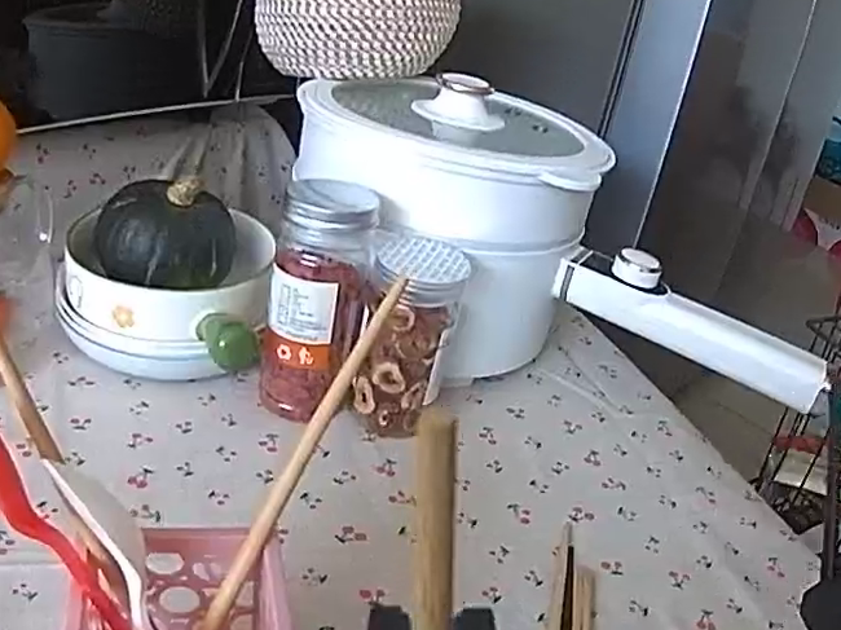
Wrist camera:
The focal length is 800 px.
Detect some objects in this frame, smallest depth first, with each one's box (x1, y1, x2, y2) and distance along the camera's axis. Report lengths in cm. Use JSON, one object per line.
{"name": "glass jar", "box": [259, 181, 379, 423], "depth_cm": 45.9}
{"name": "white bowl", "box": [62, 210, 276, 347], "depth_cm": 46.8}
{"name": "white electric pot", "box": [295, 74, 827, 410], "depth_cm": 47.7}
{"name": "dark green pumpkin", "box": [94, 176, 237, 290], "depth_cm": 48.6}
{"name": "white bowl", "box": [56, 294, 225, 382], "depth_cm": 48.7}
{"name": "glass jar", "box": [353, 233, 472, 437], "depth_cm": 49.4}

